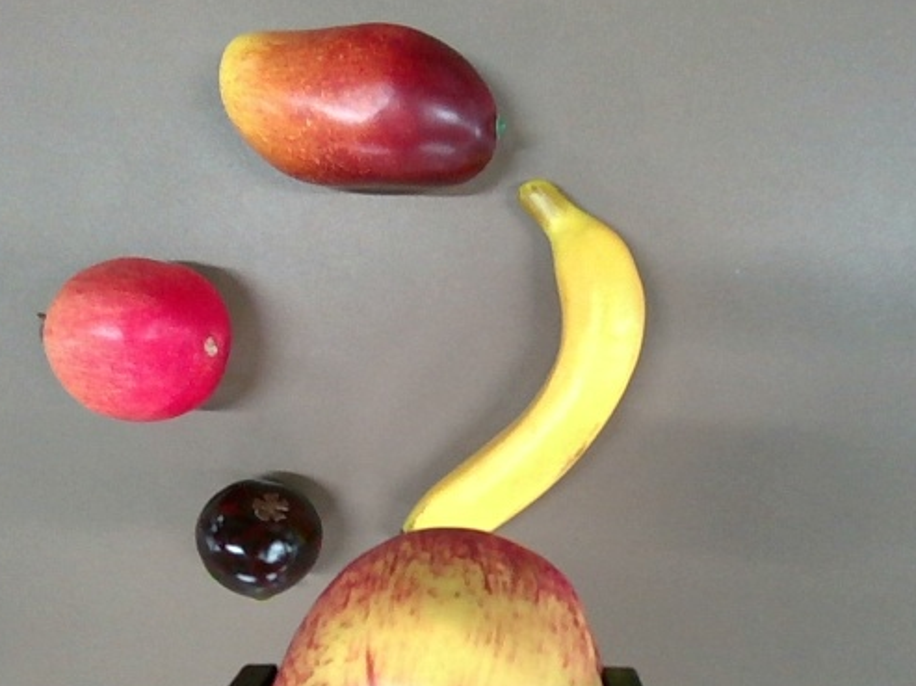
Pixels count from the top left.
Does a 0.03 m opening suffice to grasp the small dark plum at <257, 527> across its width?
No

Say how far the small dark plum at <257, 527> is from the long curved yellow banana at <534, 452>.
0.138 m

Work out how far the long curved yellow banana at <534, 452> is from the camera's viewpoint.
0.343 m

